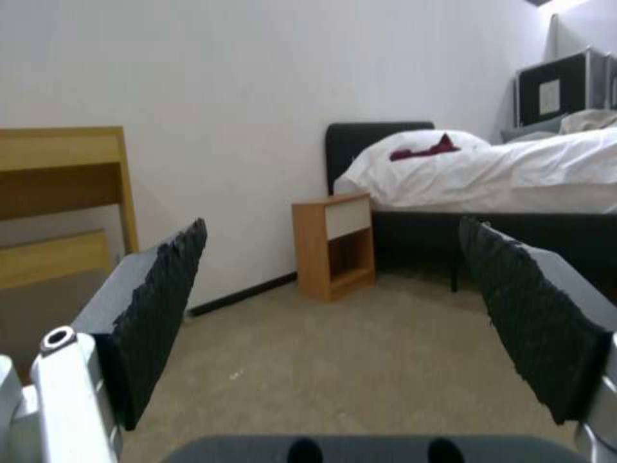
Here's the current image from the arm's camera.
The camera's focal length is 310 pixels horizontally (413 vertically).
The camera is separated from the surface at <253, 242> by 2.096 m.
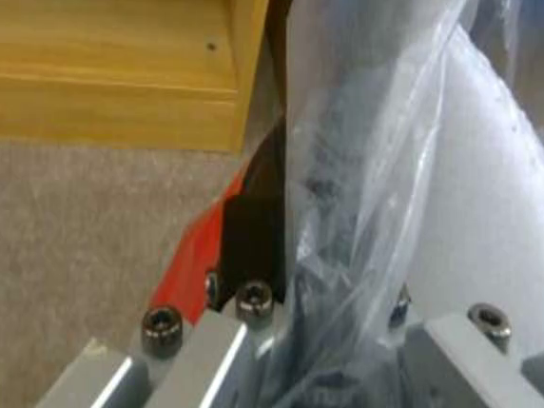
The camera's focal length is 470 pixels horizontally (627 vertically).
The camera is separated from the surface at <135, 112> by 0.620 m.
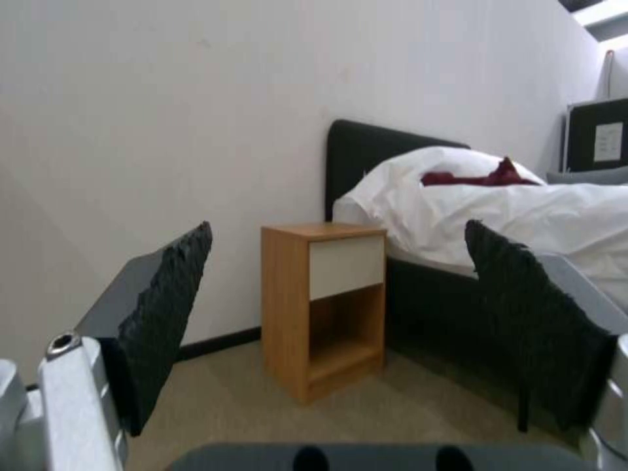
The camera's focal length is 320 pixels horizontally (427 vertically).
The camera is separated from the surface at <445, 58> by 2.252 m.
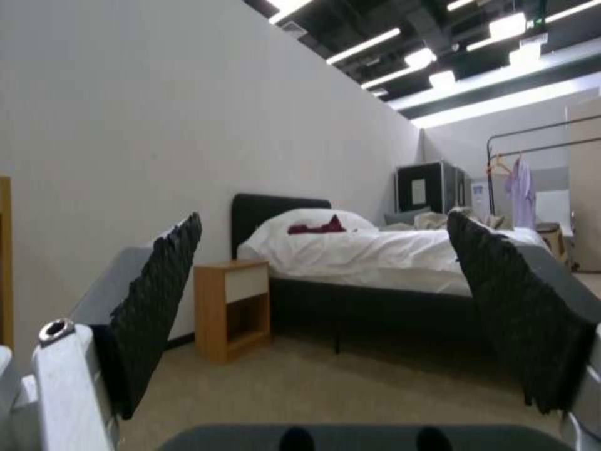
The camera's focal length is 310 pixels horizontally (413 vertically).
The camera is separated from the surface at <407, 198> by 4.973 m.
